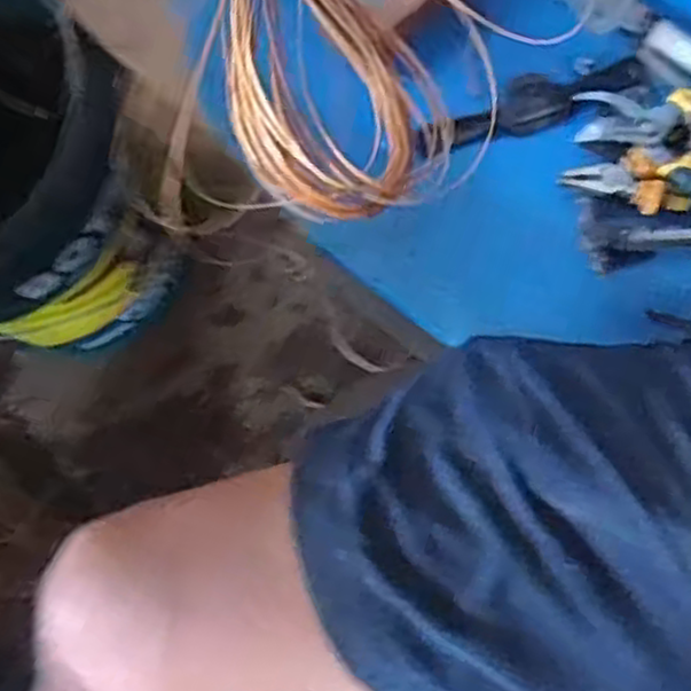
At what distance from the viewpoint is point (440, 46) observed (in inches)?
23.87

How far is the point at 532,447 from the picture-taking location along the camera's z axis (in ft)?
1.275

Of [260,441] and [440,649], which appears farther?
[260,441]

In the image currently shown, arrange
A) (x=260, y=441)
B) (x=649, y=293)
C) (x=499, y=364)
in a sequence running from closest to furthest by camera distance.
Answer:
(x=499, y=364), (x=649, y=293), (x=260, y=441)

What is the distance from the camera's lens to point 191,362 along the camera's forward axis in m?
0.929

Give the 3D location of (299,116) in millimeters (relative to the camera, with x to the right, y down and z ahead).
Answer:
(-23, -120, 437)

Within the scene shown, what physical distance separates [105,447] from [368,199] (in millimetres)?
578

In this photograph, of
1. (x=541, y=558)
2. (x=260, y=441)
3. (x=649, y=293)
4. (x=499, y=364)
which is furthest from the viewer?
(x=260, y=441)

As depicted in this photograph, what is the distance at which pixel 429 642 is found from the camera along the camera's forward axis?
40.0 centimetres

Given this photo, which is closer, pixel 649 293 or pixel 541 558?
pixel 541 558

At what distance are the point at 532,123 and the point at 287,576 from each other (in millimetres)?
402

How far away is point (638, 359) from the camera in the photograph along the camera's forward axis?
0.427 metres

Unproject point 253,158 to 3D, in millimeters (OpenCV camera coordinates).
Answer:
(-47, -98, 441)

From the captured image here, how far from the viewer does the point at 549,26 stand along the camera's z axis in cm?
67.3

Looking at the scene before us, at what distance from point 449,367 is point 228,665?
176 mm

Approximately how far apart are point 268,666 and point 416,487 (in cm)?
10.5

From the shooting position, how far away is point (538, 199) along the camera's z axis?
61.1cm

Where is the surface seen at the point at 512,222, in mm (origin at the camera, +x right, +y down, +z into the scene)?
(125, -91, 608)

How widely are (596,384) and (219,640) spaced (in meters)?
0.213

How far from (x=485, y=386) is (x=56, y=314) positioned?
1.623 ft

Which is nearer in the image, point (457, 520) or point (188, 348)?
point (457, 520)

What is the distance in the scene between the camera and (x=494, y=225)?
60.9cm

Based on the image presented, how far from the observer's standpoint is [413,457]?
408mm
